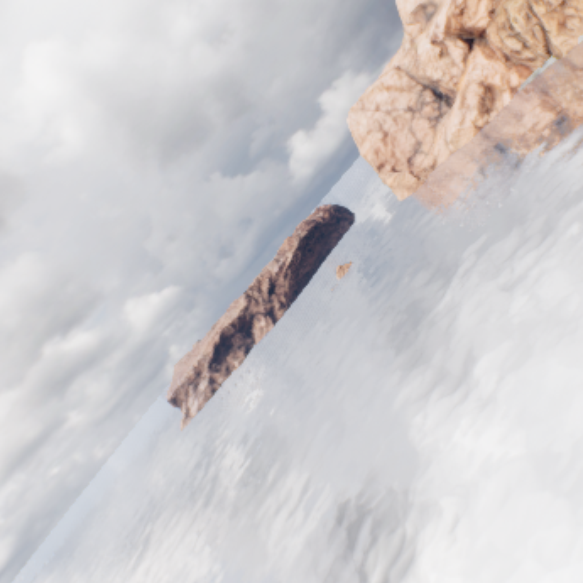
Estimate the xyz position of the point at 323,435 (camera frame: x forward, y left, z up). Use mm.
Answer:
(79021, -4804, -19842)

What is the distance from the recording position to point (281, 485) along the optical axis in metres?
79.7

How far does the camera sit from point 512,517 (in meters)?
38.2

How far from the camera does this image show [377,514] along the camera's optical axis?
53117mm

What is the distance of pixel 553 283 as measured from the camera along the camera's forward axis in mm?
53019

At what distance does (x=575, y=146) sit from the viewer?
2788 inches

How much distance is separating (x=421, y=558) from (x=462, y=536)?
13.9 feet

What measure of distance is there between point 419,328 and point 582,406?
35.9 meters

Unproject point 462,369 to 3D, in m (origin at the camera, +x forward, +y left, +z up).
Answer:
(57.41, -18.08, -7.86)

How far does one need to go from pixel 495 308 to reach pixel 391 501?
2324cm

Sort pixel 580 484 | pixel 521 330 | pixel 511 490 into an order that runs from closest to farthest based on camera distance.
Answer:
pixel 580 484 < pixel 511 490 < pixel 521 330

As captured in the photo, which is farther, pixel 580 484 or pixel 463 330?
pixel 463 330

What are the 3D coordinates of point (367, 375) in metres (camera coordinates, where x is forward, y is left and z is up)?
(79.84, -11.27, -11.82)

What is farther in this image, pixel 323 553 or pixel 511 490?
pixel 323 553

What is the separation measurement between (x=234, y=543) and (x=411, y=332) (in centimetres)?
3880

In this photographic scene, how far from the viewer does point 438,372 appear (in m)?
61.5

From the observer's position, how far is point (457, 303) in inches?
2744

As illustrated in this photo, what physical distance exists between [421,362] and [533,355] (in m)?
19.9

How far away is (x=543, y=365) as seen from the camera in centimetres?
4588

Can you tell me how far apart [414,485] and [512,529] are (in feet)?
45.6

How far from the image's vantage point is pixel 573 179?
64.4 meters

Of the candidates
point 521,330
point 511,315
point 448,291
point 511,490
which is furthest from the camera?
point 448,291

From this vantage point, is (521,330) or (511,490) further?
(521,330)
